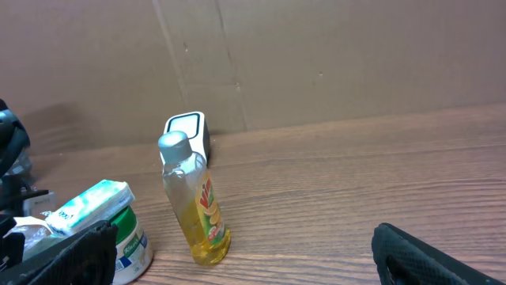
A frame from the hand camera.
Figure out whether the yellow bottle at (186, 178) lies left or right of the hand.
left
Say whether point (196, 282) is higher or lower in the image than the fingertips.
lower
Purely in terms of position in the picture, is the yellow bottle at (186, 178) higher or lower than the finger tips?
higher
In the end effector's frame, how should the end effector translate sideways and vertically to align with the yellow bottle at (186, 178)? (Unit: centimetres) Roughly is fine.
7 centimeters left; 8 centimeters down
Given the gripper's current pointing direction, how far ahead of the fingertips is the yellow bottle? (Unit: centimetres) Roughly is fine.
16 centimeters
